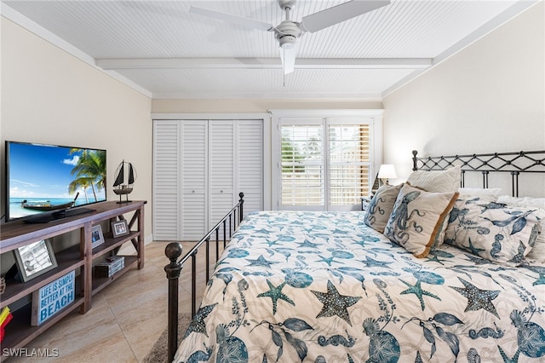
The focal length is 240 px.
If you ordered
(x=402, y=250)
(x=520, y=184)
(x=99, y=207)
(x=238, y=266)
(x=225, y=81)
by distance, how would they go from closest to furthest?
(x=238, y=266)
(x=402, y=250)
(x=520, y=184)
(x=99, y=207)
(x=225, y=81)

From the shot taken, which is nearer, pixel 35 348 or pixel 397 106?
pixel 35 348

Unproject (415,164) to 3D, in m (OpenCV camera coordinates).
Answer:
(1.78, -0.22, 2.99)

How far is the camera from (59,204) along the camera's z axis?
6.82 feet

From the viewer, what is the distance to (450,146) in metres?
2.54

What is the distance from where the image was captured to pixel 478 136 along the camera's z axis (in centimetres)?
220

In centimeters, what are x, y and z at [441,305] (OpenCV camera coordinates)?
(71, 52, 100)

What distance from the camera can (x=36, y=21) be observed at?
2096mm

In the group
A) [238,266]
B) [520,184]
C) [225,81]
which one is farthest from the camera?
[225,81]

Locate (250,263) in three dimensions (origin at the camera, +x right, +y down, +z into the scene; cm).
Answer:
(-11, 43, 127)

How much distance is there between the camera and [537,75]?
5.63 ft

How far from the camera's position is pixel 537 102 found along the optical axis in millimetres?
1720

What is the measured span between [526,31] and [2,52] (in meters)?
4.01

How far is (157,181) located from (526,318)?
14.2ft

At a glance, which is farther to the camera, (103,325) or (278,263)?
(103,325)

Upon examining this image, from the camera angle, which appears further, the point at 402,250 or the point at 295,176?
the point at 295,176

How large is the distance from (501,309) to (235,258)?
47.8 inches

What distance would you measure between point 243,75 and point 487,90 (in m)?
2.65

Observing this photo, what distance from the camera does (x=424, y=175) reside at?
2.02m

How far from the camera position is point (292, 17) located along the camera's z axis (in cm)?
209

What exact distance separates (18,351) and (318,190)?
11.8ft

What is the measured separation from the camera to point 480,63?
7.13 ft

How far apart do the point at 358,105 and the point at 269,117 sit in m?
1.52
